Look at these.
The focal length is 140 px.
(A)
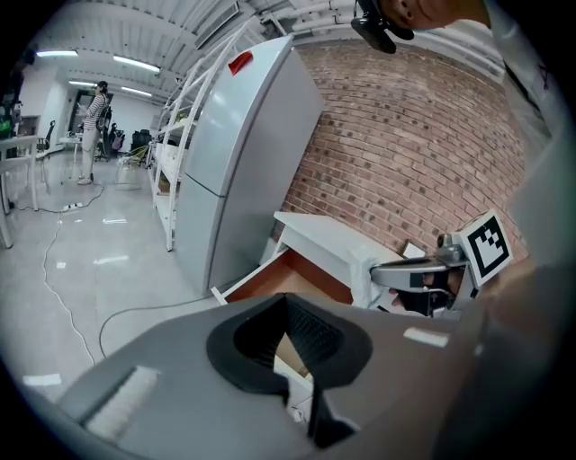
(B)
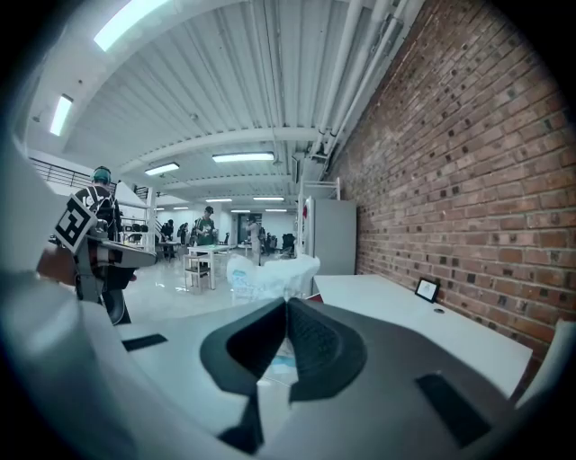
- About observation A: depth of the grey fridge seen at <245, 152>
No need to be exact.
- approx. 20 inches
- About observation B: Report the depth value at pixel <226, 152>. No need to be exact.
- approx. 104 inches
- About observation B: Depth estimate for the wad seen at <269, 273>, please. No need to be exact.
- approx. 5 inches
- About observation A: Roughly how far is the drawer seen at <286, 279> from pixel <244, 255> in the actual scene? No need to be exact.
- approx. 20 inches
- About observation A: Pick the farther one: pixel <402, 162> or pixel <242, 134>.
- pixel <402, 162>
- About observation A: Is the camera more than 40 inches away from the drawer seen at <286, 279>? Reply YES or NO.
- NO
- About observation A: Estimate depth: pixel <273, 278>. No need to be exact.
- approx. 19 inches
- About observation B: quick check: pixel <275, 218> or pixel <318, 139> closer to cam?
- pixel <318, 139>
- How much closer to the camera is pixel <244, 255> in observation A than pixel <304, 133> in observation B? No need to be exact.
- 42 inches
